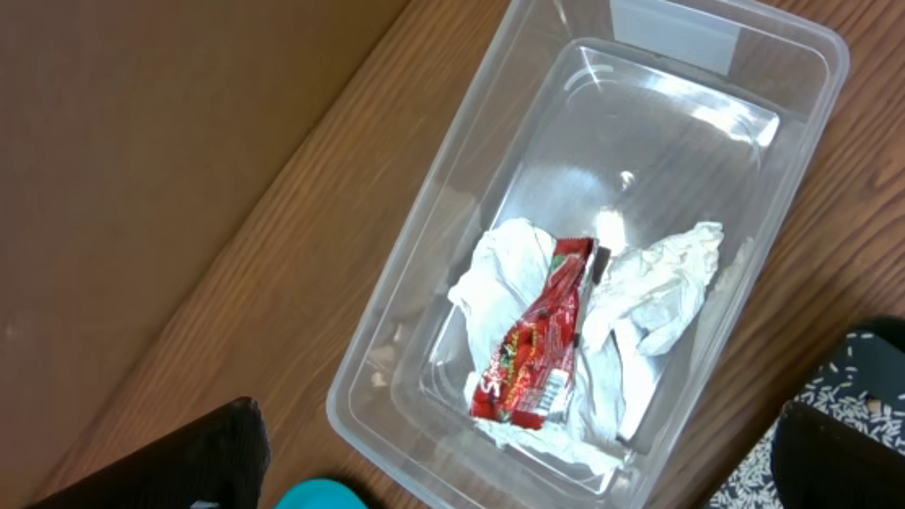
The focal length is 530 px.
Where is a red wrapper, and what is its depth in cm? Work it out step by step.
Pixel: (524, 390)
Endpoints: (513, 423), (565, 241)
Apparent size = sqrt((565 - 513)^2 + (423 - 241)^2) = 189 px
True size: about 12.5 cm
Depth = focal length * true size / apparent size = 530 * 12.5 / 189 = 35.1 cm
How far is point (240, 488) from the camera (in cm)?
8.7
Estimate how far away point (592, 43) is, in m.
0.388
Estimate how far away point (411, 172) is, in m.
0.444
